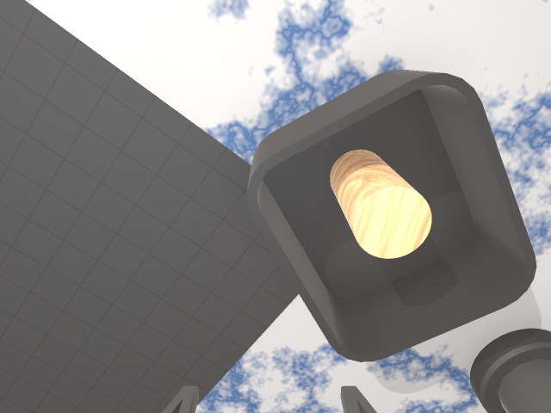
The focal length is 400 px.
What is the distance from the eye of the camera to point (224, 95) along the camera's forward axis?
26.9 centimetres

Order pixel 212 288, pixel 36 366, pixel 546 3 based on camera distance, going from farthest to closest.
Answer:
pixel 36 366, pixel 212 288, pixel 546 3

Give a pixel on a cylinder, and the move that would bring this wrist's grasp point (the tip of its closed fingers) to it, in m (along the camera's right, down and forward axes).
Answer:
(380,205), offset (0.055, -0.059, 0.077)

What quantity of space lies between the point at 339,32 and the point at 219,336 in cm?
25.4

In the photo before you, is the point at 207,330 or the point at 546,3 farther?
the point at 207,330

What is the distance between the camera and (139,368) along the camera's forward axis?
34.9cm

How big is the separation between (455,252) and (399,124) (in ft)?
0.369

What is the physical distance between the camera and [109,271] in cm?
31.4

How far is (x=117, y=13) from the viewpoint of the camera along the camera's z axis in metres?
0.250

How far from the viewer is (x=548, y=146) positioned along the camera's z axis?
11.19 inches

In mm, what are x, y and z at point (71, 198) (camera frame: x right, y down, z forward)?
(-151, -6, 292)

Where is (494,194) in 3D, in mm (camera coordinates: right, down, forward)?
(129, -7, 234)

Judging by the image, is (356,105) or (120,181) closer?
(356,105)

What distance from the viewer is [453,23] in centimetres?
25.5

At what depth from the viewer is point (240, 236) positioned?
30.5 cm

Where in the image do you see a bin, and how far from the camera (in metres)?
(440, 164), 0.284 metres

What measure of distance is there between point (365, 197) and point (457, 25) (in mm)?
143

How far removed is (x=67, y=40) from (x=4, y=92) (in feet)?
0.188

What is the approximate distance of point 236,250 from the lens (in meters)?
0.309
